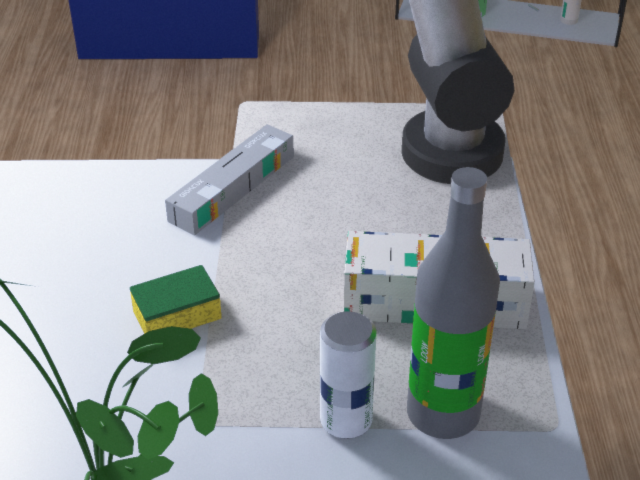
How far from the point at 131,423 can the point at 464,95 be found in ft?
1.834

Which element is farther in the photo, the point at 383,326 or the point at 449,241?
the point at 383,326

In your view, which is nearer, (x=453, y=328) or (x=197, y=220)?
(x=453, y=328)

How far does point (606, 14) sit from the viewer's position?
3196 mm

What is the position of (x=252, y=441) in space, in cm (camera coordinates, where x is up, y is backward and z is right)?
(-20.2, -111.0, -6.8)

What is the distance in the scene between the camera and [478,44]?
4.365ft

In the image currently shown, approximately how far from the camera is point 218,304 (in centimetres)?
122.2

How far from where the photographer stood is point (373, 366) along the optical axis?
106.1 cm

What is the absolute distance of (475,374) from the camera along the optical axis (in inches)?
41.69

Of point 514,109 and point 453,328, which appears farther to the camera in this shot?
point 514,109

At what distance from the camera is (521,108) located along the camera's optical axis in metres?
2.846

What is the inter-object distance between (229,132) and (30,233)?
1.442m

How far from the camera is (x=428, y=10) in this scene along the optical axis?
128.6 cm

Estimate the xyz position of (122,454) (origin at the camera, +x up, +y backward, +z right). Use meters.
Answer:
(-0.152, -0.783, -0.140)

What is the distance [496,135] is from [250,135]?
1.085ft

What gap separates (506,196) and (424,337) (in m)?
0.422

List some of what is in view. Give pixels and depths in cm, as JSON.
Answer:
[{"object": "bottle", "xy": [454, 318], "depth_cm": 100.1}, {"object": "sponge", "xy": [176, 300], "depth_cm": 120.8}]

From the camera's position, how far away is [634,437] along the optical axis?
2035 millimetres
